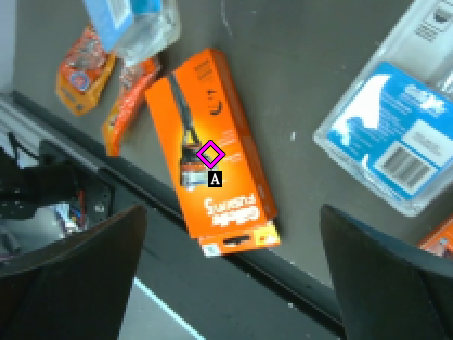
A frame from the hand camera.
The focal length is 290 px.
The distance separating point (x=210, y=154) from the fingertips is 15 cm.
